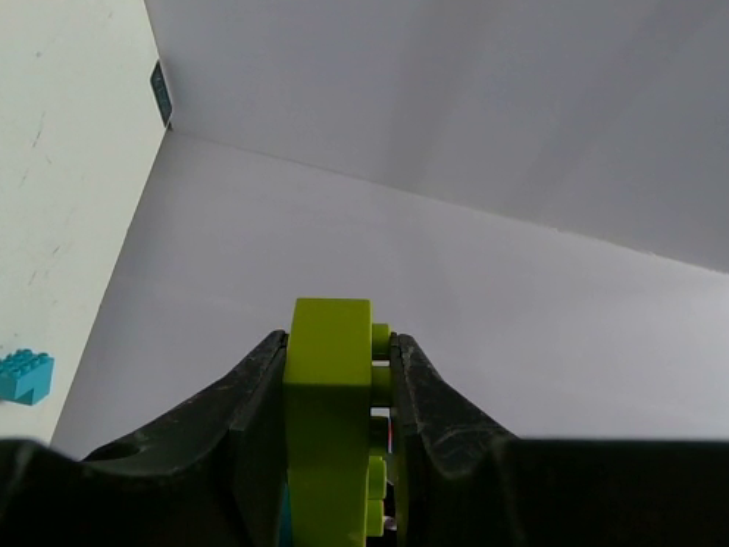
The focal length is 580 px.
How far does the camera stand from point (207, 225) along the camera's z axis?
2.772ft

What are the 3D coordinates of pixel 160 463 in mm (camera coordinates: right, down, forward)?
(-23, 22, 65)

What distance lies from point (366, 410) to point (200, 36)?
66.7 centimetres

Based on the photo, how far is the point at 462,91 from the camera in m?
0.68

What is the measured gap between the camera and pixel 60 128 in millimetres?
531

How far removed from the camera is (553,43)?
1.911 feet

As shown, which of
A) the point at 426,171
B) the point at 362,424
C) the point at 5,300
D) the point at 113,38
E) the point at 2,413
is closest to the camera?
the point at 362,424

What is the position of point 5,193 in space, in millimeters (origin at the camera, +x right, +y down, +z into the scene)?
(-293, -65, 466)

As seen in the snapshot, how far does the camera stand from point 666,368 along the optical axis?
866mm

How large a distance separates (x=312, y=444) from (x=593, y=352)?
814mm

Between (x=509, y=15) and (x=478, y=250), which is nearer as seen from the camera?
(x=509, y=15)

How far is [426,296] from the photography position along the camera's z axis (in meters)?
0.86

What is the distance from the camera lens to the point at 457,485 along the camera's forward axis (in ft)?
0.14

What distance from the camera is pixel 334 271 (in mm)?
850

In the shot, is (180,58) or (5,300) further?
(180,58)

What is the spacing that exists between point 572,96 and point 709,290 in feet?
1.56

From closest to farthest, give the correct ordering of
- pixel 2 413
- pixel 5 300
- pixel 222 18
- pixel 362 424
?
pixel 362 424
pixel 5 300
pixel 2 413
pixel 222 18

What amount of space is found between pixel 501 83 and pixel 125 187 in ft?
1.55

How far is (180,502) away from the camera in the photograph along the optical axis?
5.4 centimetres

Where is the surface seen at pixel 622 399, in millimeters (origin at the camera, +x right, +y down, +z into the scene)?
(379, 185, 842)

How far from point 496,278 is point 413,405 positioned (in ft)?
2.65

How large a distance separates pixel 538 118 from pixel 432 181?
0.21 metres

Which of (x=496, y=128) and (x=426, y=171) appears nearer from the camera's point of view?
(x=496, y=128)
